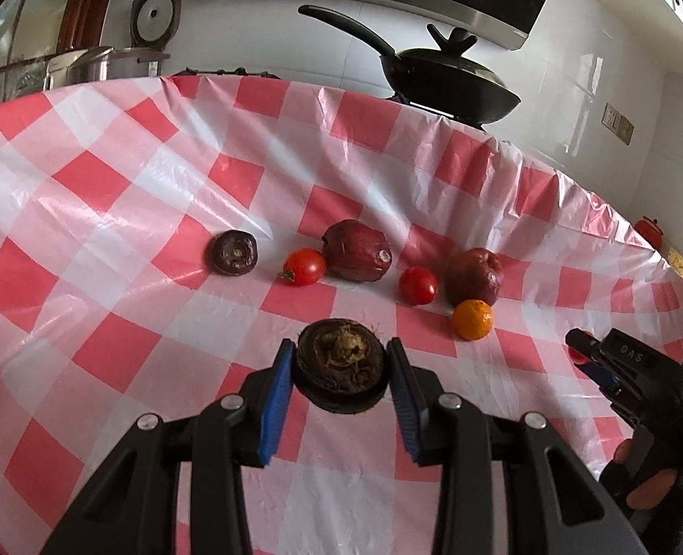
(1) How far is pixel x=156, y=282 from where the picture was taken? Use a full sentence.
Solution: Pixel x=156, y=282 has a depth from the camera of 208 millimetres.
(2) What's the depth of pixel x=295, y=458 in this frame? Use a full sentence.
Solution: In camera coordinates, pixel x=295, y=458 has a depth of 136 millimetres.
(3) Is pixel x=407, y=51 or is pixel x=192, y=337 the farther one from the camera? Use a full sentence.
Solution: Out of pixel x=407, y=51 and pixel x=192, y=337, the one further from the camera is pixel x=407, y=51.
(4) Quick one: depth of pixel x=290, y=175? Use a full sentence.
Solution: Pixel x=290, y=175 is at a depth of 287 millimetres.
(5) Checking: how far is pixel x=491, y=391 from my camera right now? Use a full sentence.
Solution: The z-distance from the camera to pixel x=491, y=391 is 203 millimetres.
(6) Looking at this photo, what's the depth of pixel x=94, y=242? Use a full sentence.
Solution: In this image, the depth of pixel x=94, y=242 is roughly 150 millimetres.
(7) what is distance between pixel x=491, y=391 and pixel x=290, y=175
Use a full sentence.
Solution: Pixel x=491, y=391 and pixel x=290, y=175 sit about 280 millimetres from each other.
